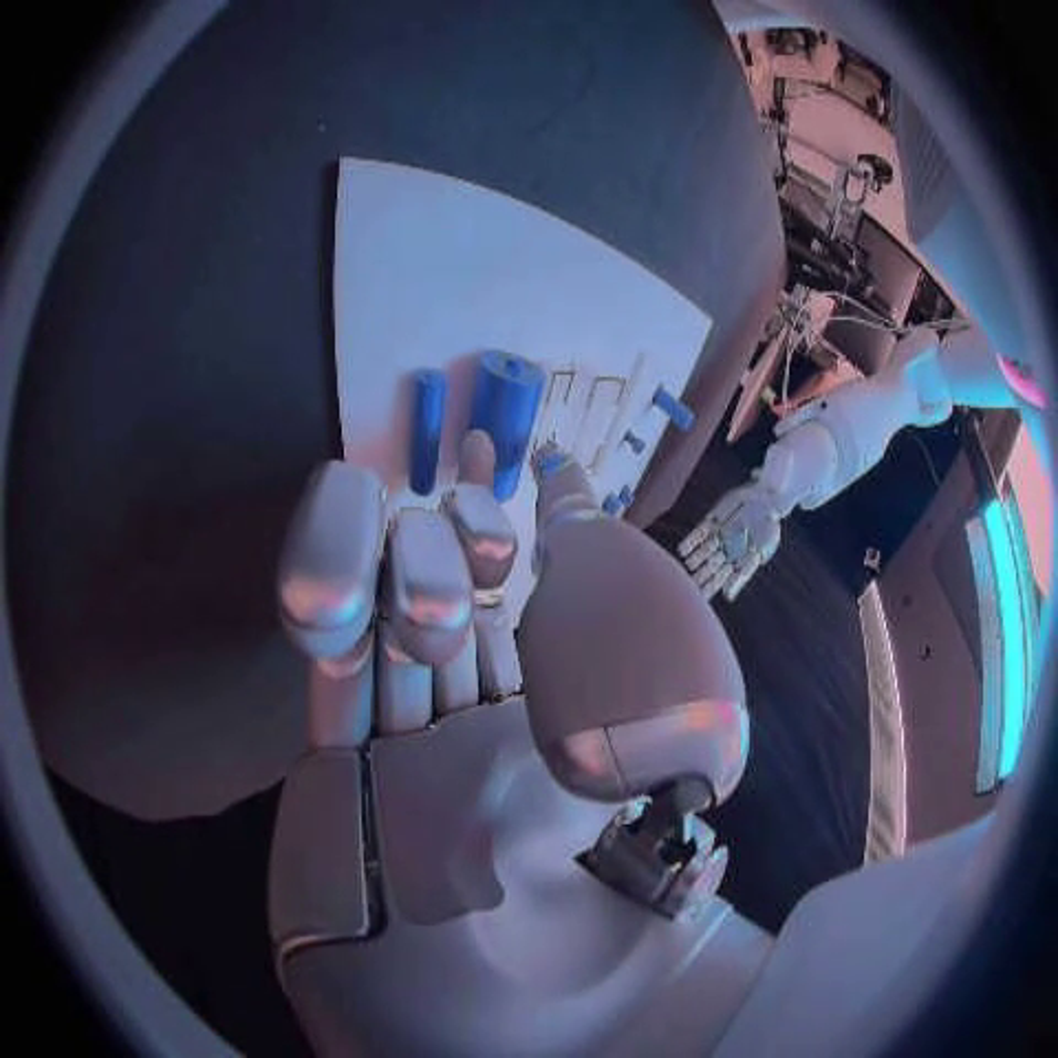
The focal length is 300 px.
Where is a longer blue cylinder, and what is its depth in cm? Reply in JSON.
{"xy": [508, 391], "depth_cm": 12.9}
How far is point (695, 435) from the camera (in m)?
0.525
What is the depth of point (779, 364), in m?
1.230
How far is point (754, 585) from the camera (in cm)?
122.0
